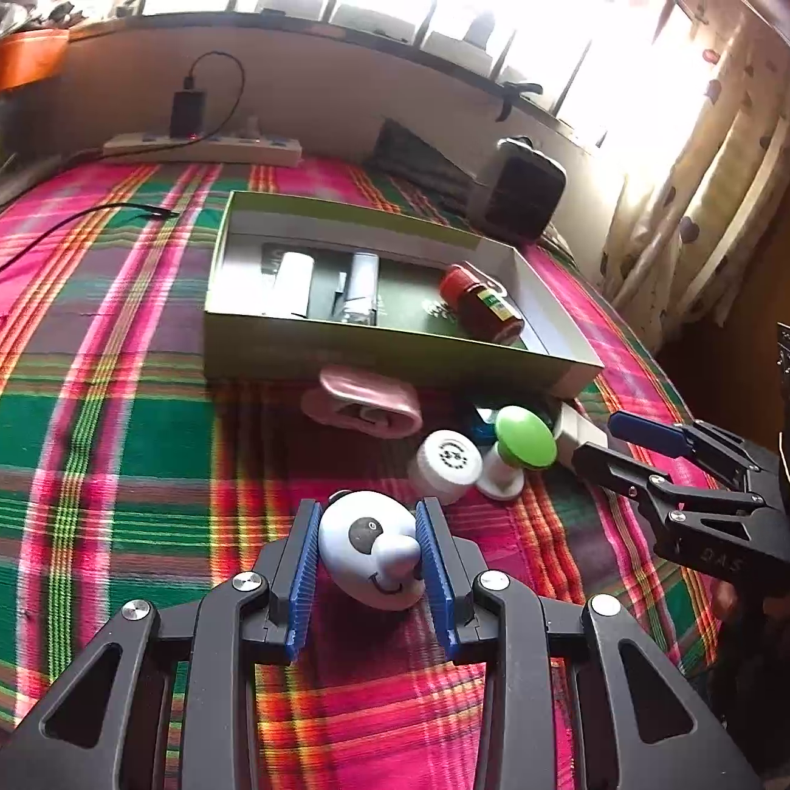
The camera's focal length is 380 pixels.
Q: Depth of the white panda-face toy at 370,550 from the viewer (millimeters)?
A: approx. 104 mm
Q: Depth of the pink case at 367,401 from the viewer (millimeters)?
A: approx. 145 mm
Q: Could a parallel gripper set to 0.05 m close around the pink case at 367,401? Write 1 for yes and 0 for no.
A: 1
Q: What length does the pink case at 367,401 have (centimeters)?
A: approx. 5.0 cm
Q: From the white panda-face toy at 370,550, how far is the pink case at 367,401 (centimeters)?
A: approx. 6.1 cm
